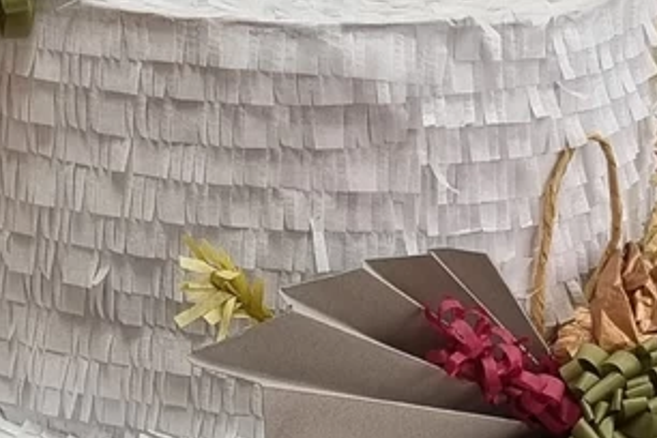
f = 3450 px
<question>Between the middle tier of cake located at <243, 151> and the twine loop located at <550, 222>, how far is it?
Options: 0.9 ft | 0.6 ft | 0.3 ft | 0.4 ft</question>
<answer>0.4 ft</answer>
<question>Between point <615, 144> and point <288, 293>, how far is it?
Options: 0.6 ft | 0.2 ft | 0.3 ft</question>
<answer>0.6 ft</answer>
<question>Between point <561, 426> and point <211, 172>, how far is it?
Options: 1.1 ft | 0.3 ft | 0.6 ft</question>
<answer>0.6 ft</answer>
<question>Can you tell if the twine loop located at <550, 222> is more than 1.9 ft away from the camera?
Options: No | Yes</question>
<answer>Yes</answer>
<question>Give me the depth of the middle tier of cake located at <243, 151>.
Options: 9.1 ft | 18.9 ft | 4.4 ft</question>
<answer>4.4 ft</answer>
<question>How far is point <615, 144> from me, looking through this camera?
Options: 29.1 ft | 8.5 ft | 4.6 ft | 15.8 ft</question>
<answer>4.6 ft</answer>
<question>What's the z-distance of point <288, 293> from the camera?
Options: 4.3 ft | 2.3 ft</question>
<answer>4.3 ft</answer>
